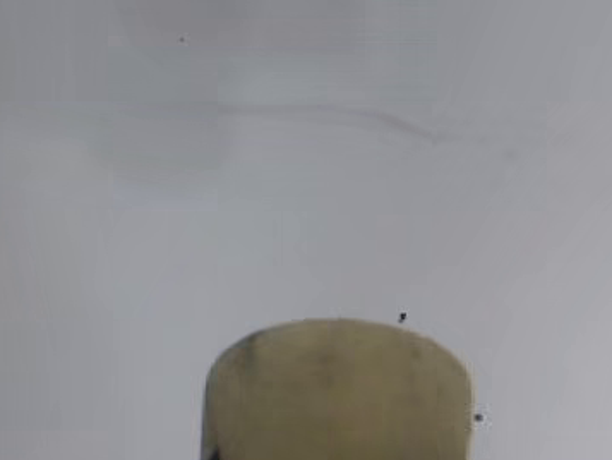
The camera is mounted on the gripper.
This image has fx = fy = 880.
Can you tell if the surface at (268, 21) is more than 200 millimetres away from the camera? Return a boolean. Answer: true
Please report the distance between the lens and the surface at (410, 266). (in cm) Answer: 30.1 centimetres
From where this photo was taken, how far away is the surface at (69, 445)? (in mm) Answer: 316 millimetres
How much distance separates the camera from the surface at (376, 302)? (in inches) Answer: 11.9 inches
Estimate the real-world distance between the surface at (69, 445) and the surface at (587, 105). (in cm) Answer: 21.5 centimetres
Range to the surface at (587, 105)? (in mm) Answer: 292 millimetres
